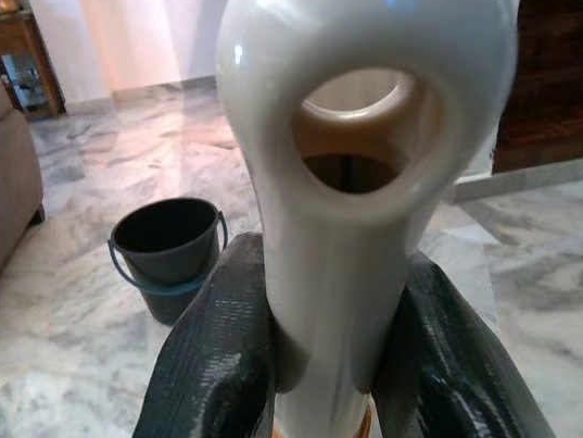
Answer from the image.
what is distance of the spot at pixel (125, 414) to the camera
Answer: 956 millimeters
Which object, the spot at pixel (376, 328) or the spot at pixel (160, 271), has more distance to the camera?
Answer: the spot at pixel (160, 271)
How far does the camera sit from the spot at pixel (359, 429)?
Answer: 94 millimeters
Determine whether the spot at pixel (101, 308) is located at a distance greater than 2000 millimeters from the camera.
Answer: no
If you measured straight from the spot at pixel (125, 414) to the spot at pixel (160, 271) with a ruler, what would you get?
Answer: 317 millimeters
